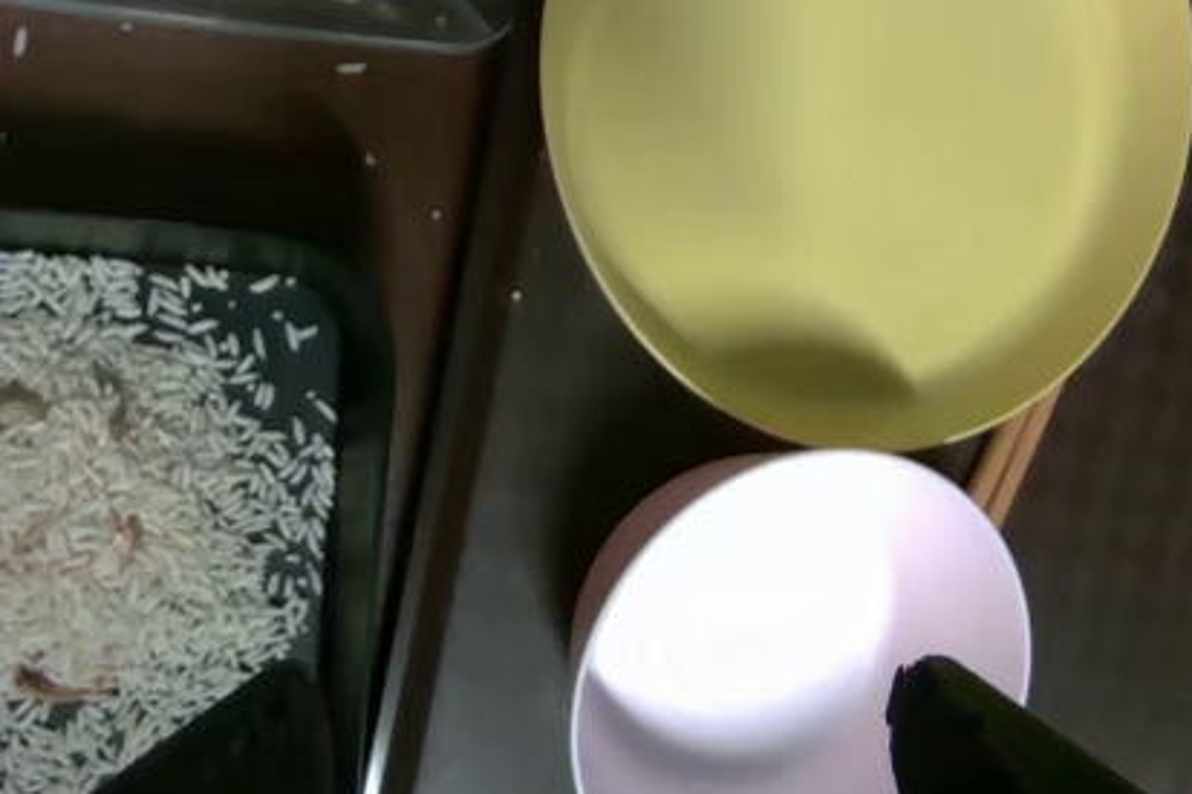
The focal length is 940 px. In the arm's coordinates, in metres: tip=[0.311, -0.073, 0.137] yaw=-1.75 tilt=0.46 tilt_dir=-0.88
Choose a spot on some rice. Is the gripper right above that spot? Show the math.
Rice: pixel (67, 538)
Where the gripper would land: (424, 450)
Offset right in the picture ≈ -0.080 m
Offset up in the picture ≈ -0.015 m
Picture right, in the arm's axes = (cos(yaw), sin(yaw)) = (cos(-1.75), sin(-1.75)) = (-0.178, -0.984)
Picture up, in the arm's axes = (-sin(yaw), cos(yaw)) = (0.984, -0.178)
Move = offset right × picture right + offset up × picture up = -0.080 × (-0.178, -0.984) + (-0.015) × (0.984, -0.178) = (-0.001, 0.081) m
Goal = tip + move = (0.311, -0.073) + (-0.001, 0.081) = (0.310, 0.008) m
Length of the move = √((-0.001)² + 0.081²) = 0.081 m
Lined up (within 0.02 m)? 0.081 ≥ 0.02, so no
